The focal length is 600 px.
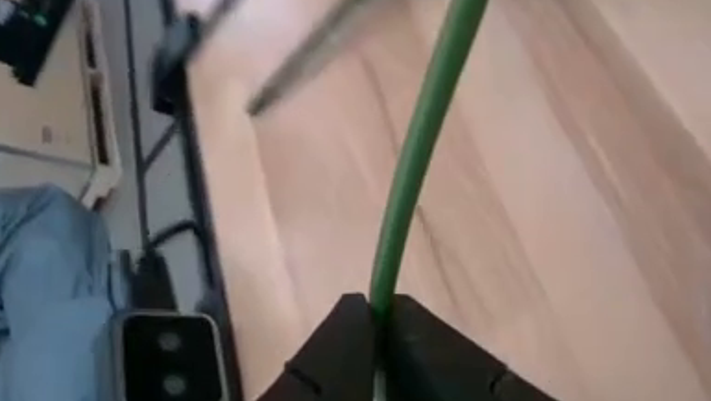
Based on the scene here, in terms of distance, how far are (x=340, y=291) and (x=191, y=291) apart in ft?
0.306

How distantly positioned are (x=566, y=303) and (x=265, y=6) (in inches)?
7.87

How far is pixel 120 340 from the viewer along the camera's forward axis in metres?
0.218

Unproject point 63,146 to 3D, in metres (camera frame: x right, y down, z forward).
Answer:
(-1.238, -0.227, 2.431)

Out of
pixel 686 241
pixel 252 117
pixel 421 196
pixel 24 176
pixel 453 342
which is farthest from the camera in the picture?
pixel 24 176

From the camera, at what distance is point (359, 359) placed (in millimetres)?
77

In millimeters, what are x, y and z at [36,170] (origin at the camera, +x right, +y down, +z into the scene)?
(-1324, -122, 2362)

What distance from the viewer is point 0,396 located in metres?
0.496

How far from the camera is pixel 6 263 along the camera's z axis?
0.533 meters

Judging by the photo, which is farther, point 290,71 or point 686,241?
point 290,71

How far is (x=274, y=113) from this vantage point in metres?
0.258

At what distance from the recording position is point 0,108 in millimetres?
2332

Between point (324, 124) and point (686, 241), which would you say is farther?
point (324, 124)

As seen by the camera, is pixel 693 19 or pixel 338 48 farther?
pixel 338 48

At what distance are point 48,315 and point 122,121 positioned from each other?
7.544ft

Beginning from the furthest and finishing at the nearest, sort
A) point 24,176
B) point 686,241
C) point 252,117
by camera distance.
point 24,176 > point 252,117 > point 686,241

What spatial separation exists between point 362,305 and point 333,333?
0.043 ft

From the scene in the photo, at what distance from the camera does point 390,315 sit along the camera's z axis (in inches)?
3.69

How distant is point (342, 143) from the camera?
0.728 ft

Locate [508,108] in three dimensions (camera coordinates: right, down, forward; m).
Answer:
(0.043, -0.026, 0.172)

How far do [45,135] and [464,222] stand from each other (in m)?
2.607

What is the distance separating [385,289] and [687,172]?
7.8 cm

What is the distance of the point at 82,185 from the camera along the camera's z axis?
2498 millimetres
